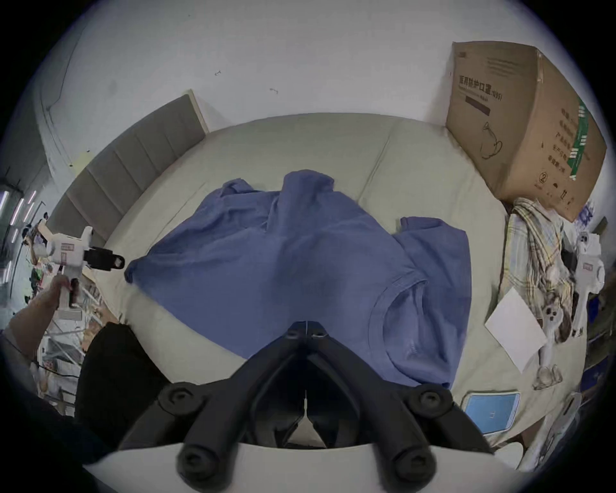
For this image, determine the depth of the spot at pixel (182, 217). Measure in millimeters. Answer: around 434 millimeters
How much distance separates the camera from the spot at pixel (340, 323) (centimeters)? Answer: around 21.4 centimeters
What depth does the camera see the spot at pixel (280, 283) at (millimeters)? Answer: around 261 millimeters
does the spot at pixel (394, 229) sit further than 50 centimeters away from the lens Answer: no
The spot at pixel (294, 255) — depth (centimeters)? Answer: around 28.4 centimeters
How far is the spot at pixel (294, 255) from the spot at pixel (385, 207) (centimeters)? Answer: around 20.8 centimeters
